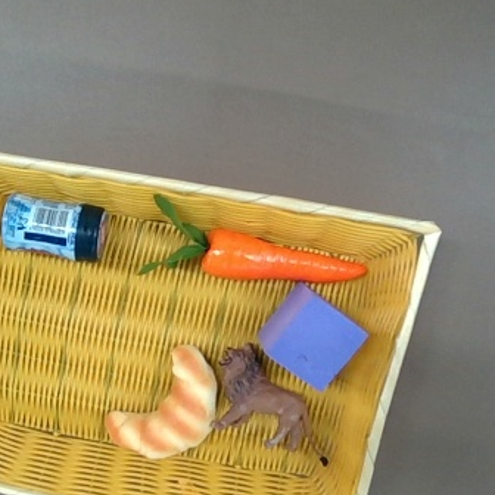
**Question:** If this shot were printed on clear film and looked at from the front, would the purple block at (x=308, y=336) appear on the left or right of the plastic carrot at (x=233, y=255)?
**Answer:** Right

**Question:** If someone claimed the yellow basket at (x=46, y=343) is larger than the purple block at (x=308, y=336), would they be in error?
**Answer:** No

**Question:** If the arm's fingers were set just wide enough for the purple block at (x=308, y=336), would they be too wide for the yellow basket at (x=46, y=343)?
**Answer:** No

**Question:** If I push the yellow basket at (x=46, y=343) from its left side, will it move toward the centre or away from the centre of the photo?
**Answer:** Toward the centre

